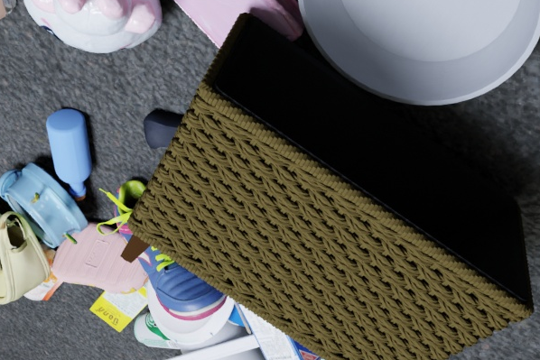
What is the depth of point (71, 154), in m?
1.032
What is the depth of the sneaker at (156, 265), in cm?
97.6
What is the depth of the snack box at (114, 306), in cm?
124.4
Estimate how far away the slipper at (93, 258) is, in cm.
114.0
